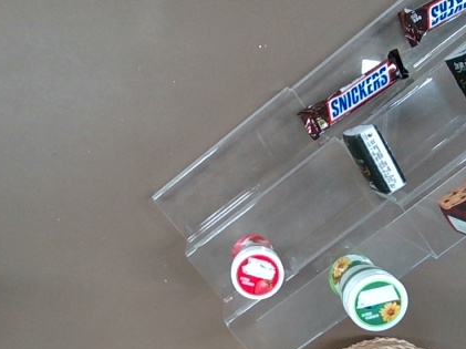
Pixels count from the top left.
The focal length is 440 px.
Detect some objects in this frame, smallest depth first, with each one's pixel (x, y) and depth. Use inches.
- white round container: [373, 299]; 14.6 in
- white round container: [257, 271]; 15.8 in
- chocolate bar: [368, 146]; 17.0 in
- chocolate bar: [319, 116]; 19.9 in

